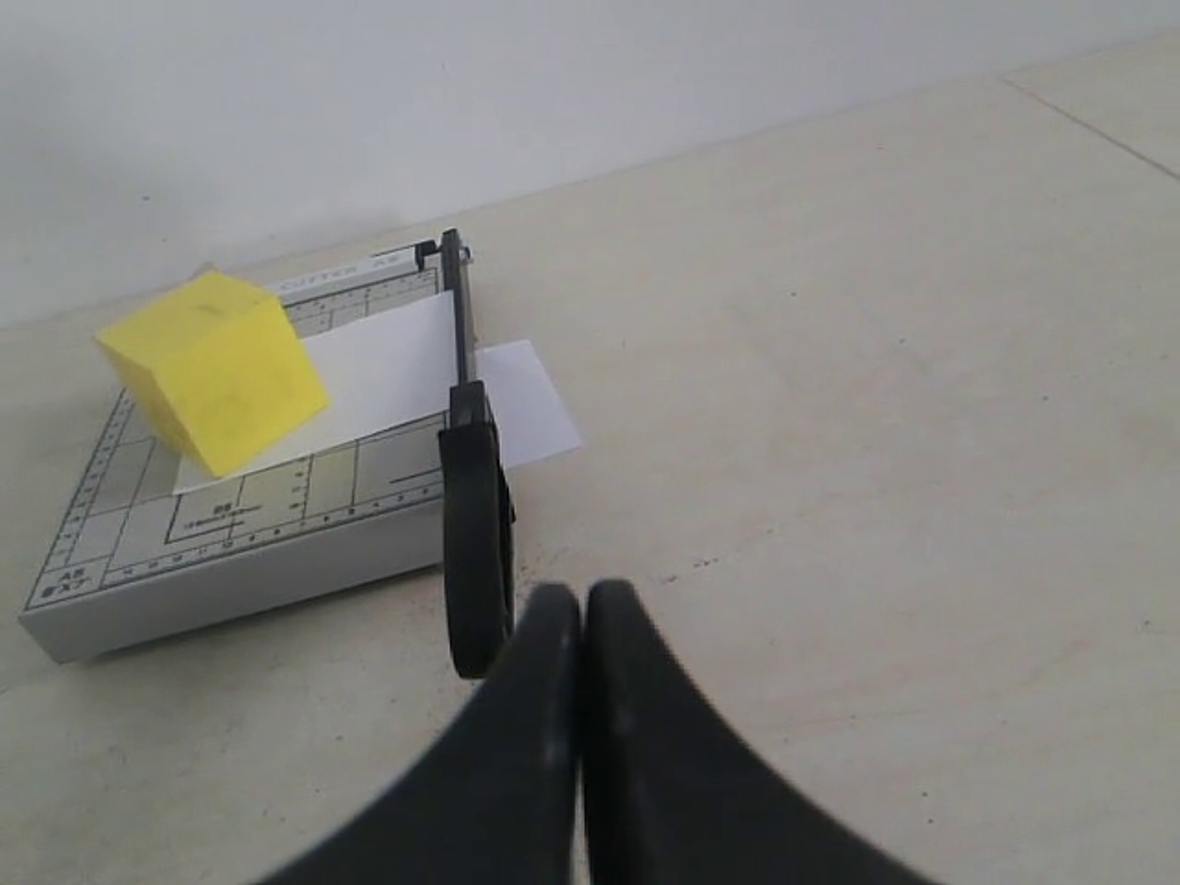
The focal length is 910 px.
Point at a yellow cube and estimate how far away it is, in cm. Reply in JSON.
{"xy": [214, 367], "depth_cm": 38.3}
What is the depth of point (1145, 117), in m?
0.56
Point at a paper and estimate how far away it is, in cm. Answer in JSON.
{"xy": [388, 369], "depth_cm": 44.4}
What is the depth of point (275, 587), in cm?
36.9
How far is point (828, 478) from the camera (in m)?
0.37
